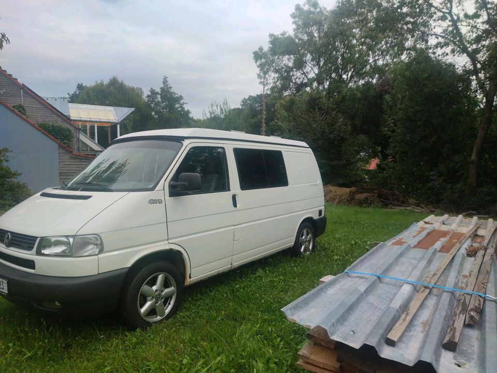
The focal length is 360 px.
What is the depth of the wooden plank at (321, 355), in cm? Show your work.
Edges: (297, 353), (339, 363)
True size ≈ 29.9 cm
Apparent size = √((339 − 297)² + (363 − 353)²) = 43 px
Distance from the camera = focal length × true size ÷ apparent size = 360 × 29.9 ÷ 43 = 250.3 cm
